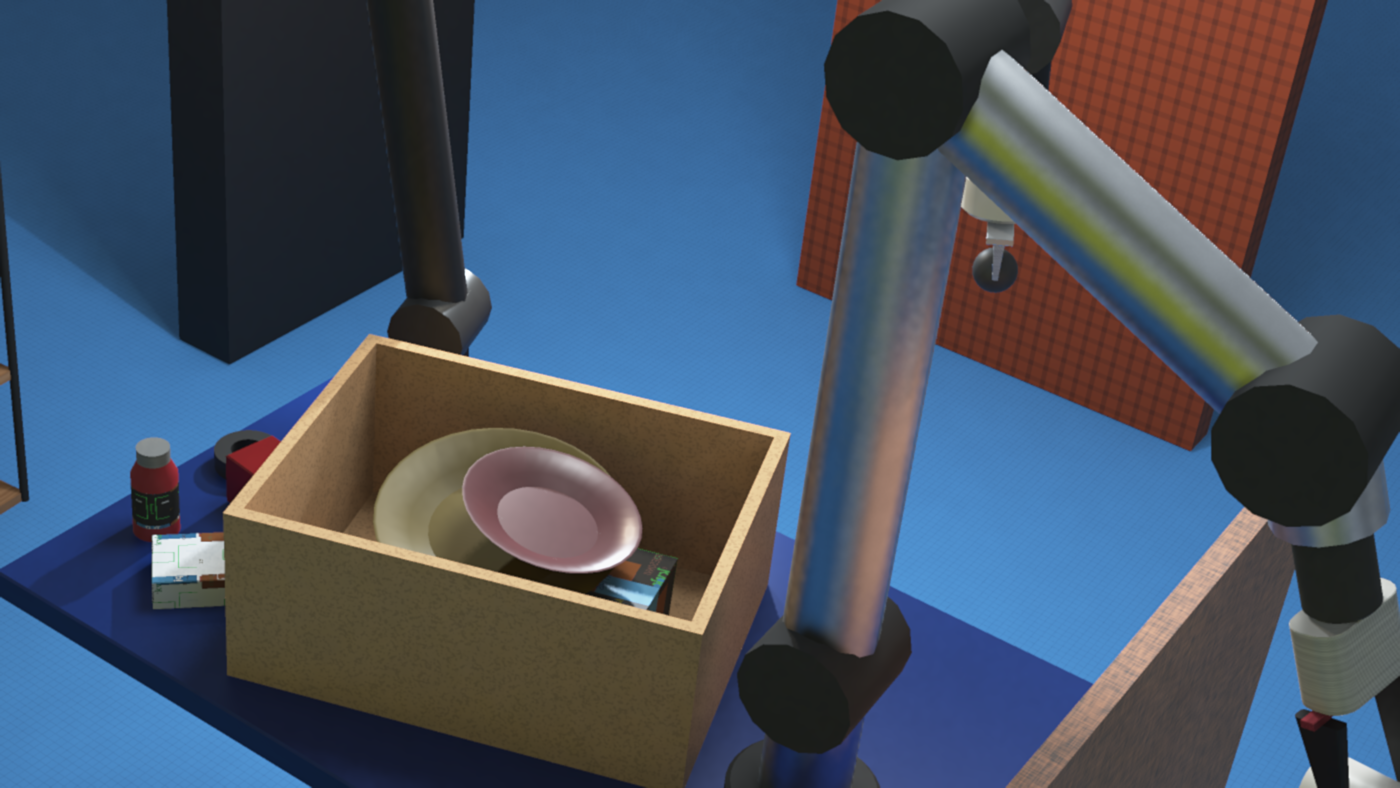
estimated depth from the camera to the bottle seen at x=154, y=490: 190 centimeters.
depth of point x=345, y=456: 192 centimeters.
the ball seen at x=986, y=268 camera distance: 185 centimeters.
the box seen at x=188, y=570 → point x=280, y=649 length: 15 centimeters.
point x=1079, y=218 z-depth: 131 centimeters.
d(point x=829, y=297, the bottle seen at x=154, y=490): 201 centimeters.
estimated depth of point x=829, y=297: 376 centimeters.
